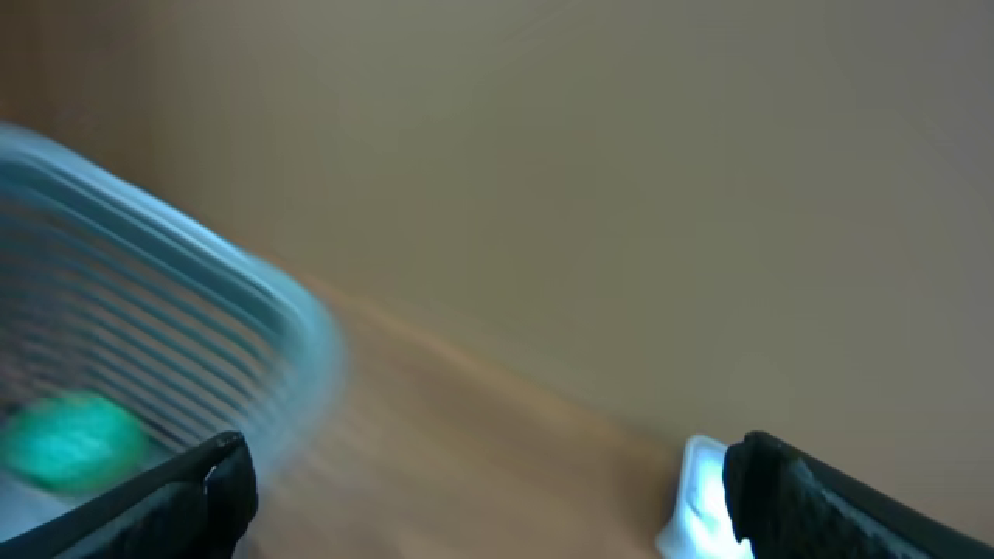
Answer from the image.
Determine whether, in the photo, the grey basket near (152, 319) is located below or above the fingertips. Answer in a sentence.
The grey basket near (152, 319) appears above the fingertips in the photo.

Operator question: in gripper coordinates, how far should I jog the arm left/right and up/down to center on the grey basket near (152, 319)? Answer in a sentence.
Go 24.0 centimetres left and 10.4 centimetres down.

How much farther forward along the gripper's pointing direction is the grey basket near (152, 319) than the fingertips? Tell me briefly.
22.8 centimetres from the fingertips.

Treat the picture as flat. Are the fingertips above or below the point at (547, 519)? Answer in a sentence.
In the picture, the fingertips are above the point at (547, 519).

